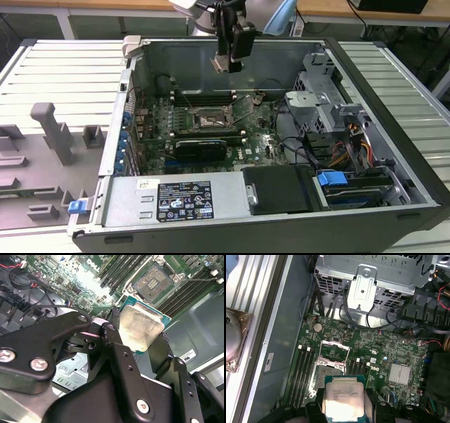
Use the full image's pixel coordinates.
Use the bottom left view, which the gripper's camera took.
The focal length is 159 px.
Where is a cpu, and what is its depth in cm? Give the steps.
Location: (141, 329)
Opposite edges: (119, 315), (156, 337)
Apparent size = sqrt((156 - 119)^2 + (337 - 315)^2) = 43 px
True size ≈ 4.1 cm
Distance = focal length * true size / apparent size = 159 * 4.1 / 43 = 15.2 cm
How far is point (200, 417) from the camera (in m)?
0.072
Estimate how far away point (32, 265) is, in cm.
28.0
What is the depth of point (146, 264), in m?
0.274
